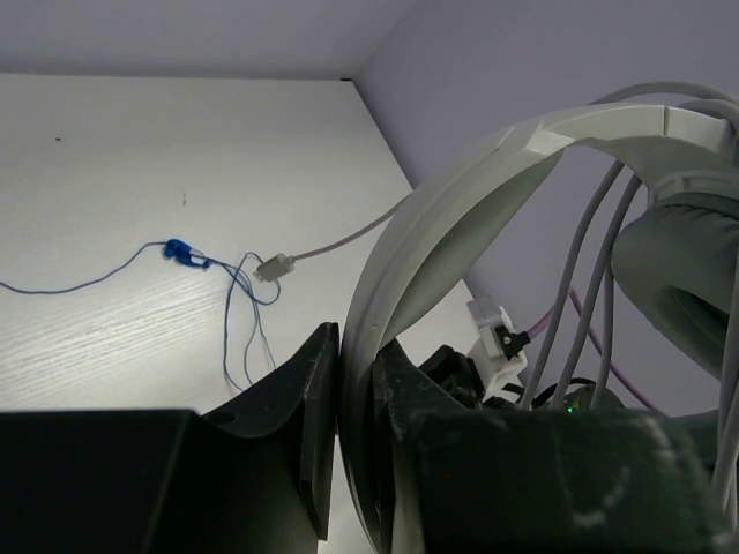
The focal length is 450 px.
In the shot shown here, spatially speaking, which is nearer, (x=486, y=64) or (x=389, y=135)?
(x=486, y=64)

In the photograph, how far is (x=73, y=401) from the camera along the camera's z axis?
42.0cm

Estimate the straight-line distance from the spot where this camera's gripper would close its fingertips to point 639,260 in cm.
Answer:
10.0

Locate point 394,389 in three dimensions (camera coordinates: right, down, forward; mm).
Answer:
(4, 21, 90)

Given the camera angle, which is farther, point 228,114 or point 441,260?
point 228,114

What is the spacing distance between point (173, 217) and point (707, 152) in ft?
1.808

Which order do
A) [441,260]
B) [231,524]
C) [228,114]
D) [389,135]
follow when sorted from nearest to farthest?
[231,524] < [441,260] < [228,114] < [389,135]

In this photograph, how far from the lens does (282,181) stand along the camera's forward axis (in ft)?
2.254

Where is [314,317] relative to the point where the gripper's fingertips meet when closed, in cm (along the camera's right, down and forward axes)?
(-7.5, 3.2, 47.9)

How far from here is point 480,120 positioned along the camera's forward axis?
77.7 centimetres

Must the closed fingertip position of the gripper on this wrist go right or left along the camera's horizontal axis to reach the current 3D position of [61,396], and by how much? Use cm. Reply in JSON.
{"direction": "left", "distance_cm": 28.3}

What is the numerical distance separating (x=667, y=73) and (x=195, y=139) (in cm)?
64.3

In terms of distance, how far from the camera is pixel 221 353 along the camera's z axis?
1.727ft

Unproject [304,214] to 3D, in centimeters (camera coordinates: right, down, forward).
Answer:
(-10.5, -10.6, 69.1)

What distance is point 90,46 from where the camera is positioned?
1.745ft

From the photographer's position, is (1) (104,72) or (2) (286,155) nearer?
(1) (104,72)

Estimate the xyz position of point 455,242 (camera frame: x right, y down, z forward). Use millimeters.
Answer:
(22, -11, 121)

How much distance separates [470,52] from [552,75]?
0.480 ft

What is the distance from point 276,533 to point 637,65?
745 mm

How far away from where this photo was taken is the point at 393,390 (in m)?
0.090

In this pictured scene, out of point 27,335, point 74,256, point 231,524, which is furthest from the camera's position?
point 74,256

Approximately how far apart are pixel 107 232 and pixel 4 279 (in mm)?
108

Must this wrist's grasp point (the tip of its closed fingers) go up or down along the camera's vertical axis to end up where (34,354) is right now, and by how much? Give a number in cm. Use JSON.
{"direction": "down", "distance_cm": 5.0}

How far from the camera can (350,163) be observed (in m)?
0.804

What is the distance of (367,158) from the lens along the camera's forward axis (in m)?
0.840

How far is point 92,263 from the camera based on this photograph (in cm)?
47.6

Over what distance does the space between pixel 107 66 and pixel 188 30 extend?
0.112 meters
